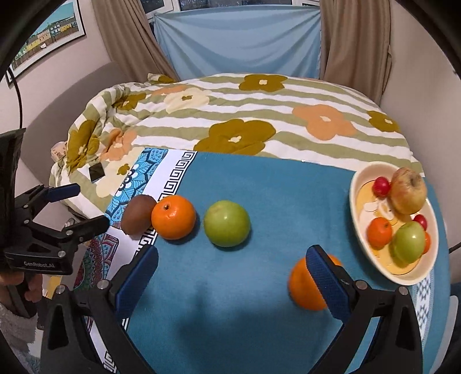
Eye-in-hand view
For the green fruit seen at 226,221 to reach the pale blue cloth seen at 229,51, which vertical direction in the image does it need to move?
up
to bring the green fruit seen at 226,221 to the pale blue cloth seen at 229,51, closer to camera or farther from camera?
farther
Suppose the fingers open to 0.11 meters. Is the green fruit seen at 226,221 narrow enough to slip between them? True or false?
true
